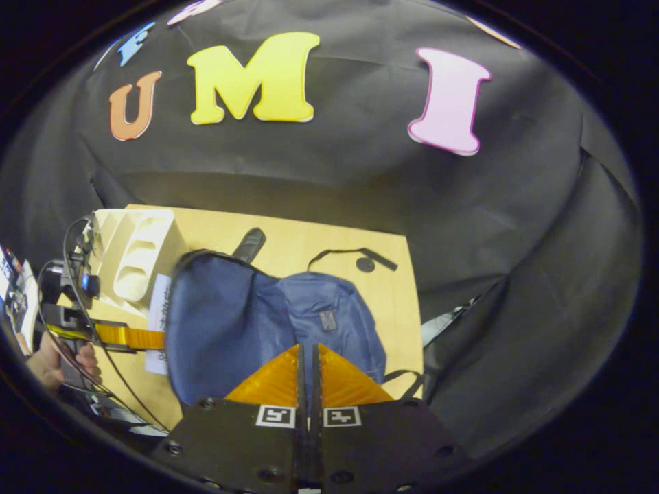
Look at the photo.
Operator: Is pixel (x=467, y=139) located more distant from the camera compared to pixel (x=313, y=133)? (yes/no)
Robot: no
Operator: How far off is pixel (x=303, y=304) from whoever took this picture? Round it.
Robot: ~0.42 metres
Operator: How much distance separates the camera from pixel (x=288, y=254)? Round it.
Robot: ~0.58 metres
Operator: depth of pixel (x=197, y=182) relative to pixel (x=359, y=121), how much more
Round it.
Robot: ~0.18 metres
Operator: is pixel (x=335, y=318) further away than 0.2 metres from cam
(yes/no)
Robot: yes
